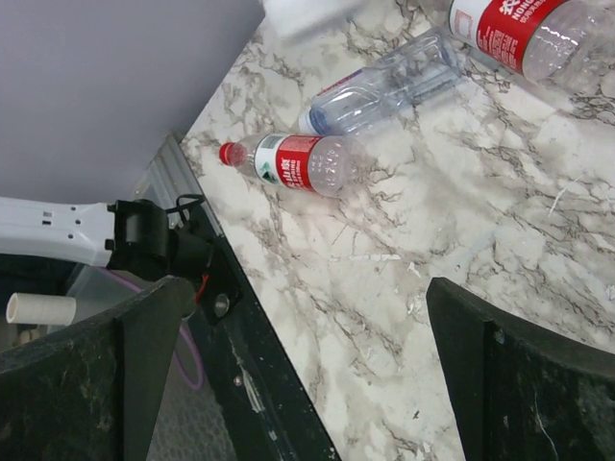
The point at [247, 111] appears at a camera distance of 25.0 in.
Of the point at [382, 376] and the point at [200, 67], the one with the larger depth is the point at [200, 67].
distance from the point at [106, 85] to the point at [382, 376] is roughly 23.9 in
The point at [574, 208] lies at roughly 12.4 in from the camera.
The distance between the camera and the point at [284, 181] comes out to 18.4 in.
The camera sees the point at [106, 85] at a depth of 26.4 in.
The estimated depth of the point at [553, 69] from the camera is 12.5 in.
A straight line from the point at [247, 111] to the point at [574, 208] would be 18.4 in long.
